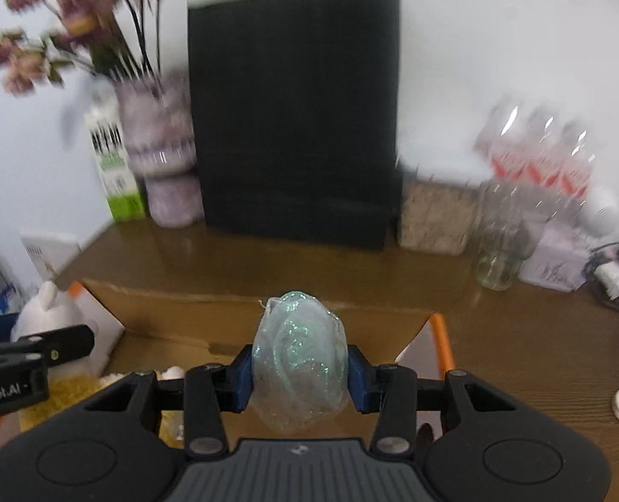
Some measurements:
The point at (160, 366) lies at roughly 0.257 m from the camera.
The point at (472, 334) and the point at (493, 314) are 0.046 m apart.
The z-distance from the camera to the point at (196, 394) is 0.074 m.
The distance between the camera and the point at (472, 334) comes out to 0.287 m.
The point at (493, 314) sits 0.307 m from the camera.
From where the picture was taken, the point at (346, 262) is about 0.385 m away.
The z-distance from the camera to the point at (154, 79) is 0.329 m.
